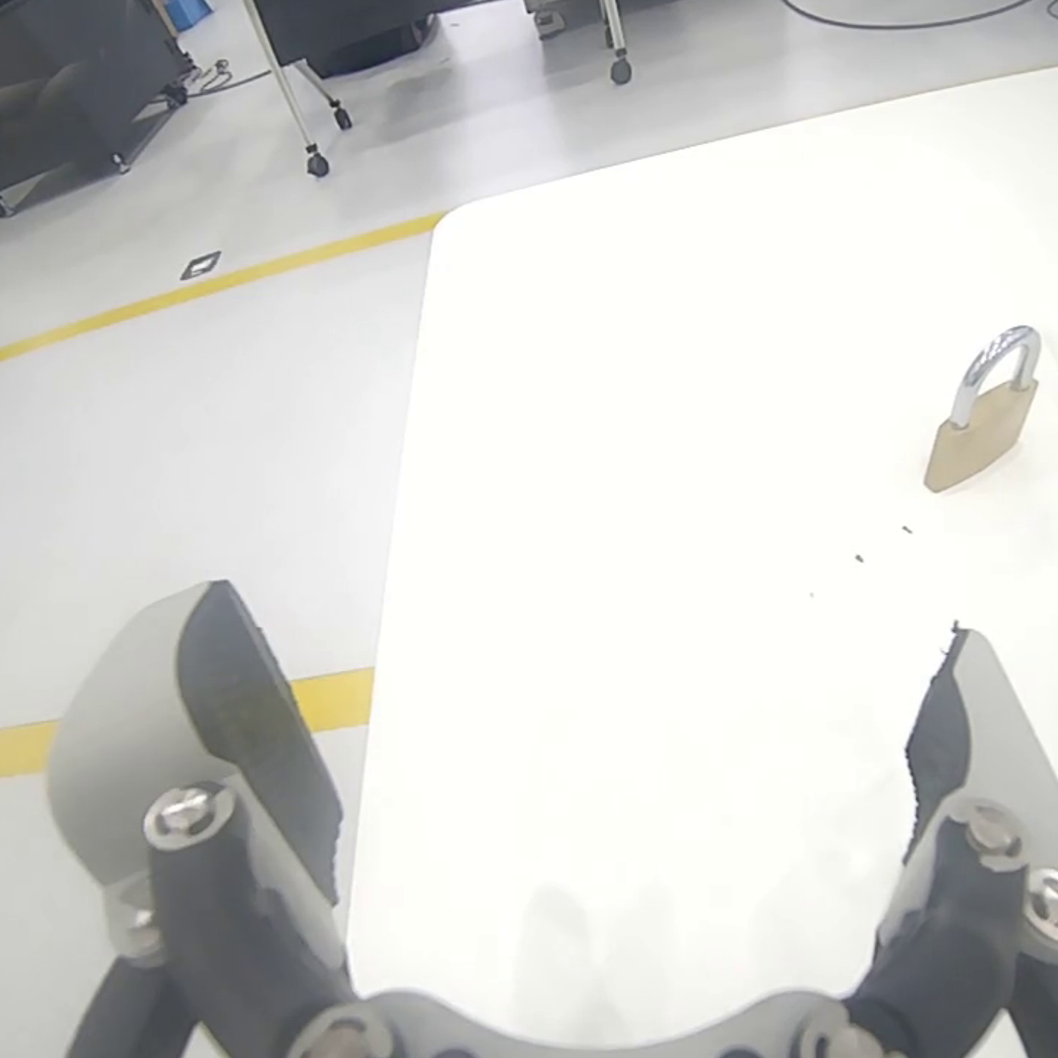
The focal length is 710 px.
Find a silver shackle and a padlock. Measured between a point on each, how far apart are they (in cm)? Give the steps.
Silver shackle: pixel (1020, 337), depth ≈ 24.8 cm
Padlock: pixel (981, 428), depth ≈ 26.6 cm
Offset in the image plane ≈ 2.9 cm
Depth offset = 26.6 - 24.8 = 1.8 cm
Straight-line distance = √(offset in the image plane² + depth offset²) = √(2.9² + 1.8²) = 3.4 cm
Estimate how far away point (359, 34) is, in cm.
233.0
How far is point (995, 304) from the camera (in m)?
0.334
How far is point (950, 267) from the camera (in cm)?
35.4
